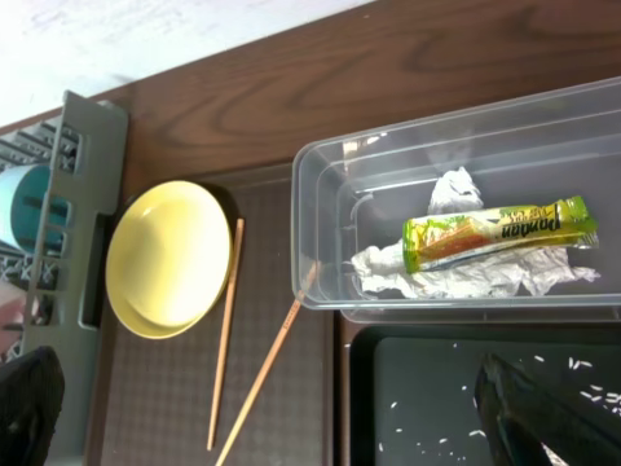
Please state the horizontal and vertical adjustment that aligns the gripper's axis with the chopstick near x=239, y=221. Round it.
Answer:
left by 3 cm, down by 11 cm
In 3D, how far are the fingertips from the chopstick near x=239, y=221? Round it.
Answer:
38 cm
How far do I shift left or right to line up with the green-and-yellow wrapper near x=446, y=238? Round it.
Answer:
right by 14 cm
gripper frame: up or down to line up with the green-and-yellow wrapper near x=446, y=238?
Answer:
down
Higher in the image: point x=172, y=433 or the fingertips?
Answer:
the fingertips
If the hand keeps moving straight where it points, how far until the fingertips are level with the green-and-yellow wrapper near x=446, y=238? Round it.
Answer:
23 cm
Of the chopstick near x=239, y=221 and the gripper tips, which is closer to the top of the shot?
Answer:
the chopstick near x=239, y=221
